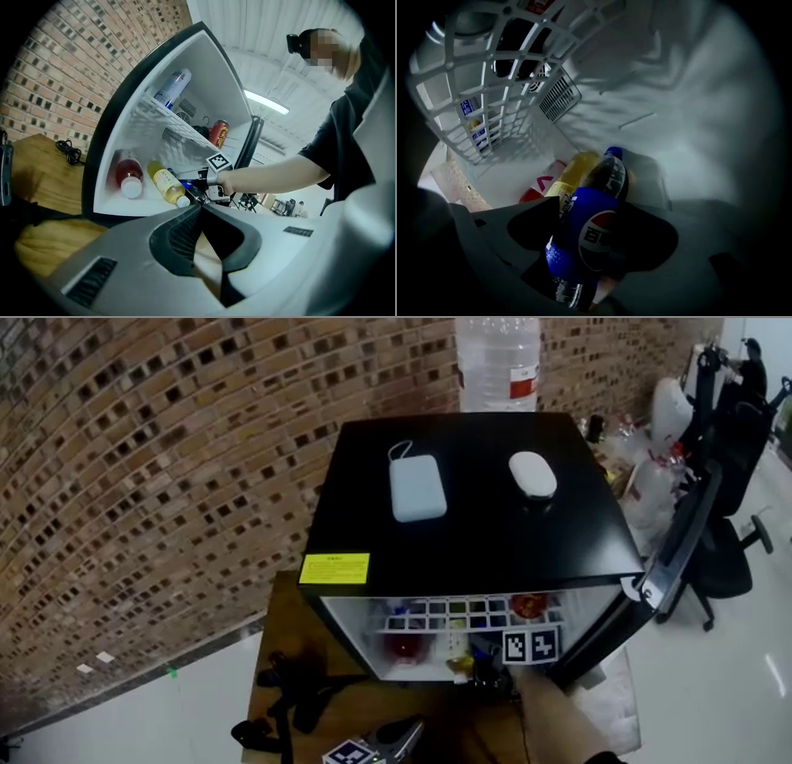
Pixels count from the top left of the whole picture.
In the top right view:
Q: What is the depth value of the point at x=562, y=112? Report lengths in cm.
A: 17.4 centimeters
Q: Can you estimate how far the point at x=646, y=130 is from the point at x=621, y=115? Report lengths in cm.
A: 4.2 centimeters
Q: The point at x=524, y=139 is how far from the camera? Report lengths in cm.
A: 25.1 centimeters
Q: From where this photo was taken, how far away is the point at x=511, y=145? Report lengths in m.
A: 0.218 meters
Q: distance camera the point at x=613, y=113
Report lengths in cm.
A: 13.7 centimeters
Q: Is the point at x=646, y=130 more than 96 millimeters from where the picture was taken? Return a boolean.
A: true
